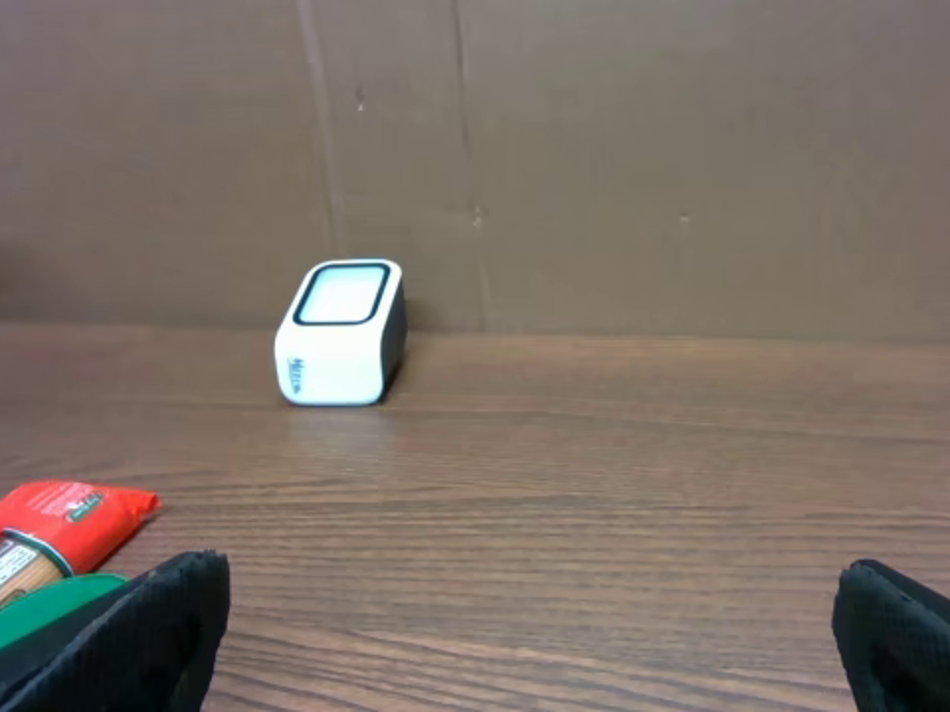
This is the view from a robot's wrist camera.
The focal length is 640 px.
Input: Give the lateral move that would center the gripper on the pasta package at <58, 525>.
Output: From here, 27 cm to the left.
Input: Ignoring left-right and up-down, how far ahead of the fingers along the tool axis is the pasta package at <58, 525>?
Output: Approximately 21 cm.
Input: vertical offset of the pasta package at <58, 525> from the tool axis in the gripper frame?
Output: It's 16 cm down.
